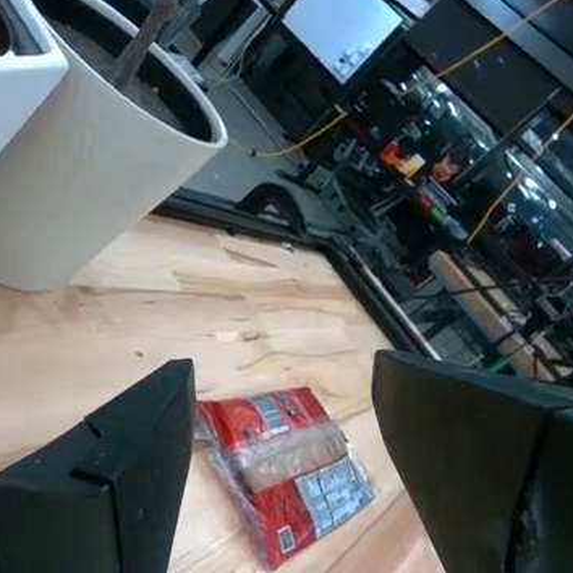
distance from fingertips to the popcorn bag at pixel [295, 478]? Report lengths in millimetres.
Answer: 244
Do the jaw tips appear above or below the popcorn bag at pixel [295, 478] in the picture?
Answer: above
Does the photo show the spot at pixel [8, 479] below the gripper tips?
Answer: yes
